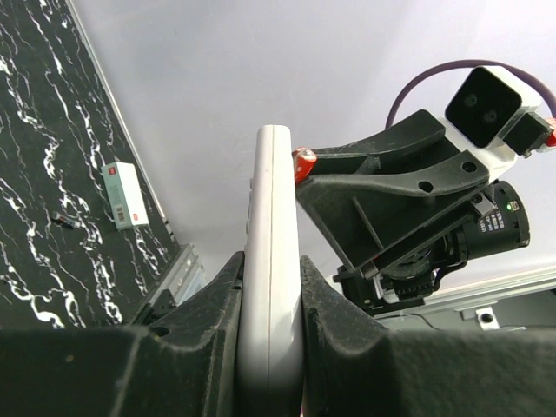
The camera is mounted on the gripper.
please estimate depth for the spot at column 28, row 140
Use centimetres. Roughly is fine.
50 cm.
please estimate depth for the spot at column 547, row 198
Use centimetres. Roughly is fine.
81 cm.
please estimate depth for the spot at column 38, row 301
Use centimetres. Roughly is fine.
44 cm.
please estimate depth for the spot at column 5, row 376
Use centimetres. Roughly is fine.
3 cm.
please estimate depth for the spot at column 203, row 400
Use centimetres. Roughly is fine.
6 cm.
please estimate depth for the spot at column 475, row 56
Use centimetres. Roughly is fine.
71 cm.
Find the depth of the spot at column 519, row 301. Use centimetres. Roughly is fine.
98 cm.
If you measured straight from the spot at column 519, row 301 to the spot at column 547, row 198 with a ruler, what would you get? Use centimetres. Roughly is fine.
32 cm.
